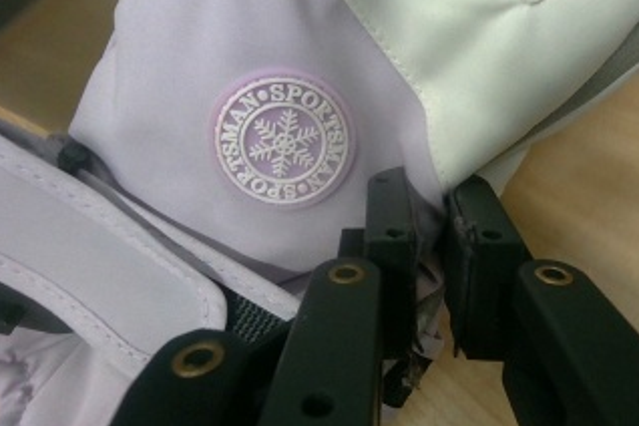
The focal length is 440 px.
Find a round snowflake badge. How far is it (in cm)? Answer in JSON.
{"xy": [286, 149], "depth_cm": 9.0}
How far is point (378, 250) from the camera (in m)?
0.076
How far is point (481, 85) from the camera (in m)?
0.089
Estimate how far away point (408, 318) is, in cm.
7.8
